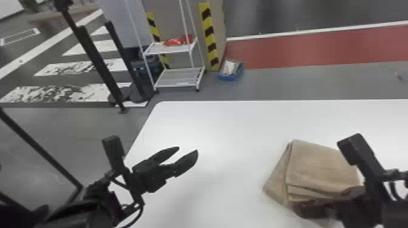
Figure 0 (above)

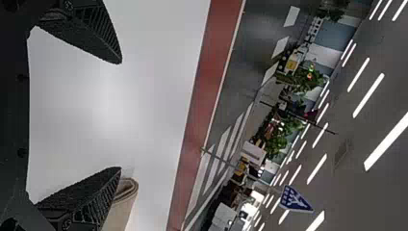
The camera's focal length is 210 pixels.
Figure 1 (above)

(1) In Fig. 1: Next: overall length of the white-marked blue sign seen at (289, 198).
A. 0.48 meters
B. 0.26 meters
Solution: A
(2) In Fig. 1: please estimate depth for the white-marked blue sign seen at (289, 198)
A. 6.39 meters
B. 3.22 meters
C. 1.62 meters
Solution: B
